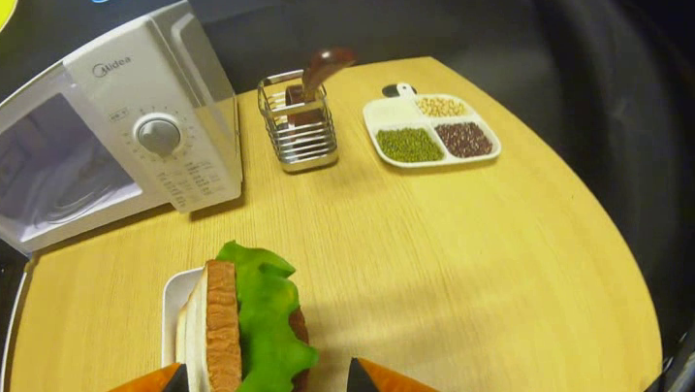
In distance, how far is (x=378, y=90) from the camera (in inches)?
19.33

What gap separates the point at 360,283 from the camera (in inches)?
10.37

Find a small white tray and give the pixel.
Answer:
(172, 308)

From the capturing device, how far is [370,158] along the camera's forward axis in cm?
37.7

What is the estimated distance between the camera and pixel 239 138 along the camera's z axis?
0.439 m

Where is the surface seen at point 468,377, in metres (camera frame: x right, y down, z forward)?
(0.108, 0.152, 0.192)

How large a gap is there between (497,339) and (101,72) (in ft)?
1.327

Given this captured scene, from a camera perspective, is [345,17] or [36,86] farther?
[345,17]

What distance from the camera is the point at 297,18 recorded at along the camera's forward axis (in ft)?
1.617

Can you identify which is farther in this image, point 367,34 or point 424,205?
point 367,34

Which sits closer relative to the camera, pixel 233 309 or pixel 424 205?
pixel 233 309

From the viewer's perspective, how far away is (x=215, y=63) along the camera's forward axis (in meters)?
0.412

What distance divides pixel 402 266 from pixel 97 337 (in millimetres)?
343

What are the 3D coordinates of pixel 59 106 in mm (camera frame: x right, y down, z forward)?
(-272, -121, 197)

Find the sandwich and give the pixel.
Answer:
(245, 339)

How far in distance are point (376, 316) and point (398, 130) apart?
0.259m

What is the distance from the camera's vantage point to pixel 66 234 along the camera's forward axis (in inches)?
12.61

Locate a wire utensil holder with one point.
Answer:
(300, 125)

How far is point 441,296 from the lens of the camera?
24.7 centimetres

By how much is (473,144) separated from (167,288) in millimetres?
375
